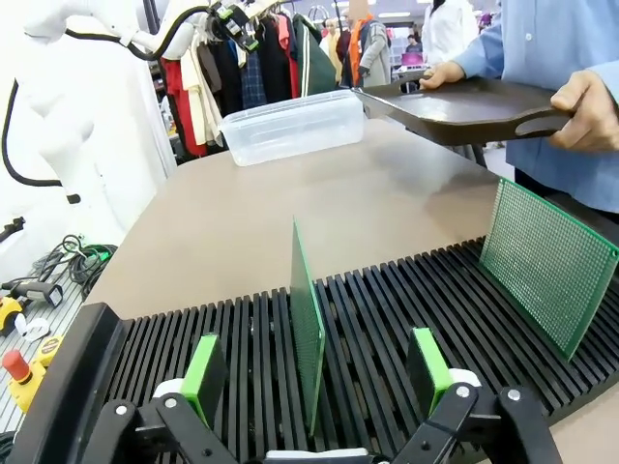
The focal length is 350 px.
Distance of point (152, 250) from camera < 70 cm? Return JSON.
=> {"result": true}
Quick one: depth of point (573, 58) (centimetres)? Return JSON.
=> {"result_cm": 33.9}
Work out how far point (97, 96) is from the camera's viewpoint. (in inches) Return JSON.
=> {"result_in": 60.5}
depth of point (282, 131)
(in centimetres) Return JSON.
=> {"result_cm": 70.4}
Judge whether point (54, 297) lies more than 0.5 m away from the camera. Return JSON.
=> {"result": true}
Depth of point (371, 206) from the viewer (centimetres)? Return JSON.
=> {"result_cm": 44.3}
